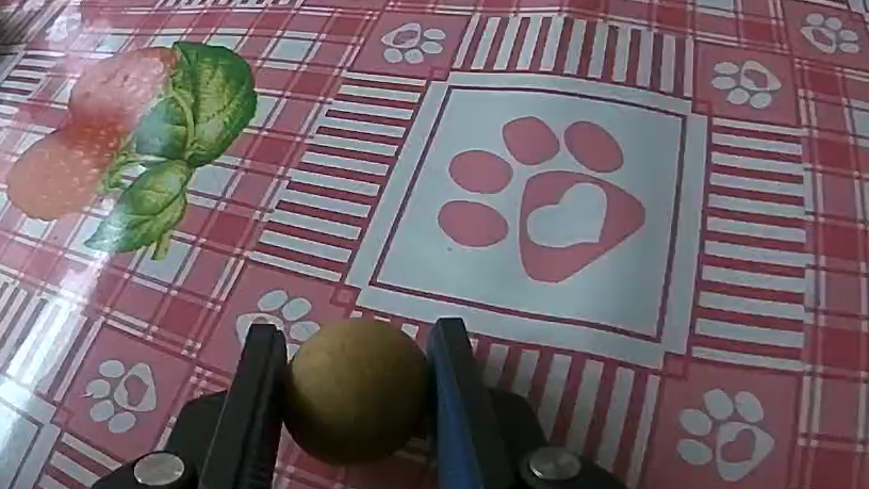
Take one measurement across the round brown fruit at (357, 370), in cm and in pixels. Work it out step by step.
Real size ~ 2.6 cm
Edges: (357, 316), (357, 466)
Size in the image = 466 - 316 = 150 px
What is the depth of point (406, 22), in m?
0.200
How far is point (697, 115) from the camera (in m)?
0.150
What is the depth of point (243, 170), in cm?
17.7
